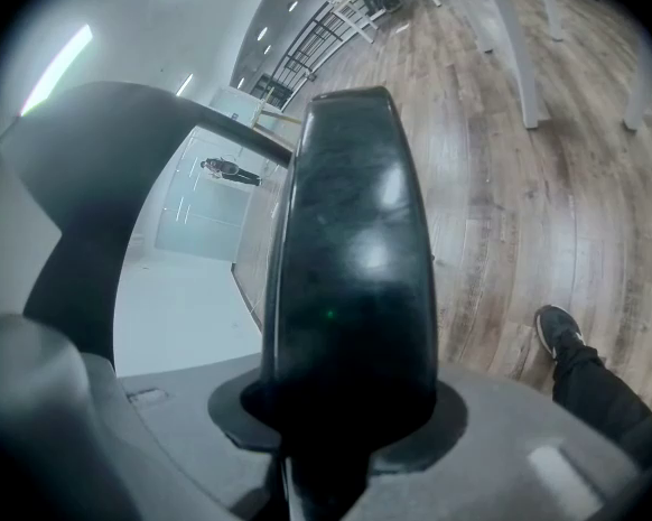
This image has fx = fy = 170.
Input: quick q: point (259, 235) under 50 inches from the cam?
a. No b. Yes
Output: a
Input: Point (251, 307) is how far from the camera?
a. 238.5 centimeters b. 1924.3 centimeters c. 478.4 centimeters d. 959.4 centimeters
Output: a
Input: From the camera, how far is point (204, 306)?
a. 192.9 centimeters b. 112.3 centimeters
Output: a
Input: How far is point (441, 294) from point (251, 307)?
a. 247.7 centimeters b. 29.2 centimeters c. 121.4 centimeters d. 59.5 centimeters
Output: a
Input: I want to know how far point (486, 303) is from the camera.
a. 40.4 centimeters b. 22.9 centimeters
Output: a
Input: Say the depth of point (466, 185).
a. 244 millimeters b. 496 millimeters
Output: b
